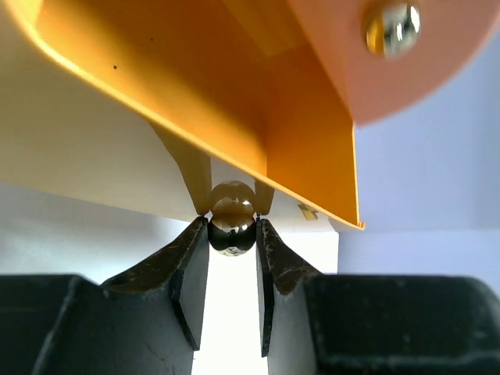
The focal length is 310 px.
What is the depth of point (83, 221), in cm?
22.0
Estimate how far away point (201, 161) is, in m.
0.102
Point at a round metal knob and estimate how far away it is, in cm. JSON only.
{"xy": [393, 30], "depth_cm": 12.0}
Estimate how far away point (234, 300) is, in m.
0.375
